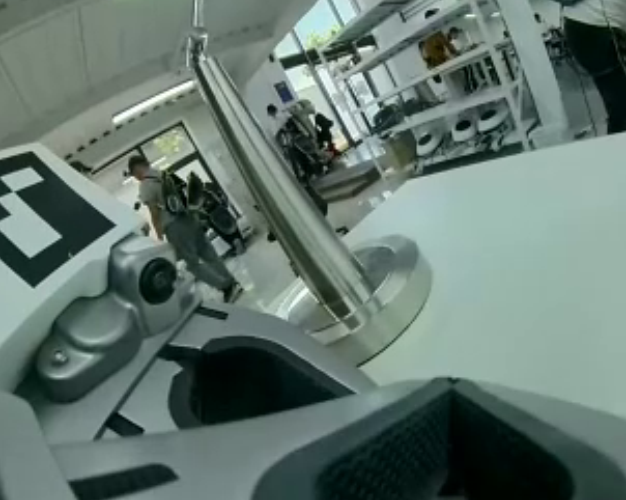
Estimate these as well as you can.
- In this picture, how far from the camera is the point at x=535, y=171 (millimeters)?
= 291
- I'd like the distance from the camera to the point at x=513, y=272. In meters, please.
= 0.192
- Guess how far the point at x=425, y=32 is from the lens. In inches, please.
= 101.9
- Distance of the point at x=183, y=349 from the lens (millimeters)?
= 137
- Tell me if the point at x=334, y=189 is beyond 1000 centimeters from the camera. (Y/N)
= N
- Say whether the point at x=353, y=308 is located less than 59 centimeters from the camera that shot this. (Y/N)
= Y
